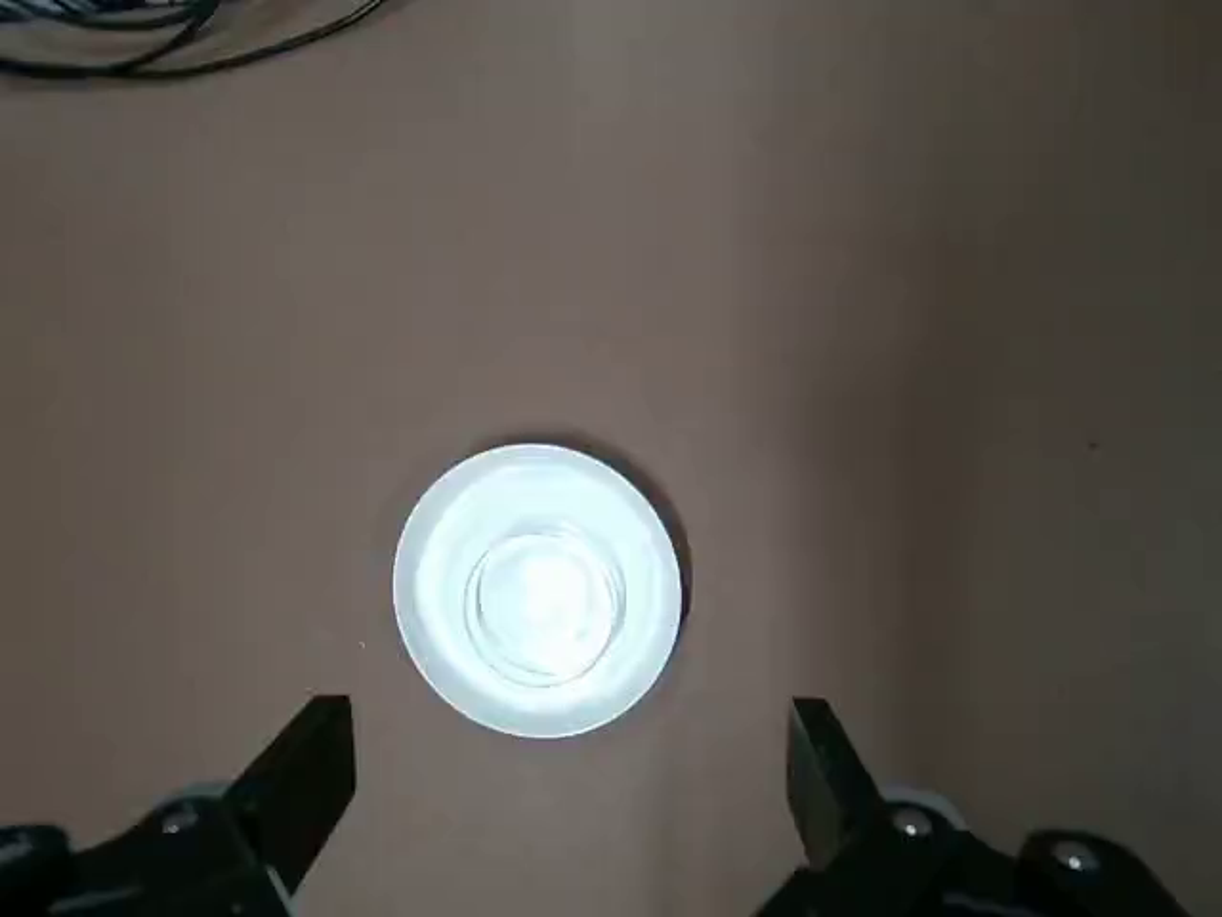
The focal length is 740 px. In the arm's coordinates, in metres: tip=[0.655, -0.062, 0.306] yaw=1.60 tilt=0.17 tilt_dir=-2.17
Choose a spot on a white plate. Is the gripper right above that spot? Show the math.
White plate: pixel (537, 564)
Going straight down, the gripper lands at: (679, 537)
Error right in the image ≈ -0.090 m
Error up in the image ≈ -0.017 m
Image right, in the arm's axes = (cos(yaw), sin(yaw)) = (cos(1.60), sin(1.60)) = (-0.029, 1.000)
Image up, in the arm's axes = (-sin(yaw), cos(yaw)) = (-1.000, -0.029)
Move = error right × image right + error up × image up = -0.090 × (-0.029, 1.000) + (-0.017) × (-1.000, -0.029) = (0.020, -0.090) m
Goal = tip + move = (0.655, -0.062) + (0.020, -0.090) = (0.675, -0.152) m
Length of the move = √(0.020² + (-0.090)²) = 0.092 m
Lined up (within 0.02 m)? 0.092 ≥ 0.02, so no
